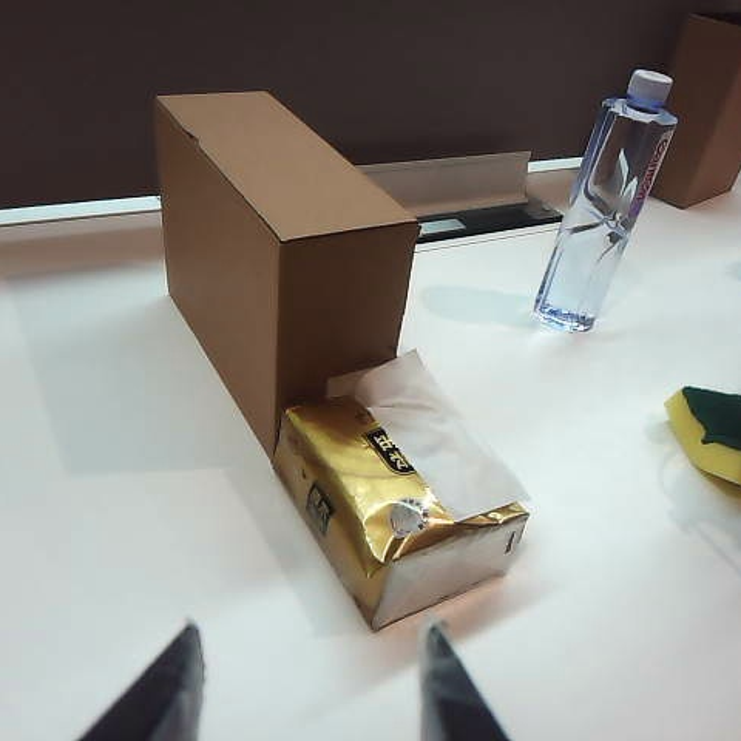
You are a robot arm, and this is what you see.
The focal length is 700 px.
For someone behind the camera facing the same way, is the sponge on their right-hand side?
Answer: yes
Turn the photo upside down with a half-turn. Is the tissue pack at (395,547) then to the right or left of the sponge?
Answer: right
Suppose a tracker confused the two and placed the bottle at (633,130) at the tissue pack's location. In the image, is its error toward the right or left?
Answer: left
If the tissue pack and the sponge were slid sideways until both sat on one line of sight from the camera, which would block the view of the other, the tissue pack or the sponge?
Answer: the tissue pack
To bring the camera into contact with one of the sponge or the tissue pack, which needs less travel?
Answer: the tissue pack
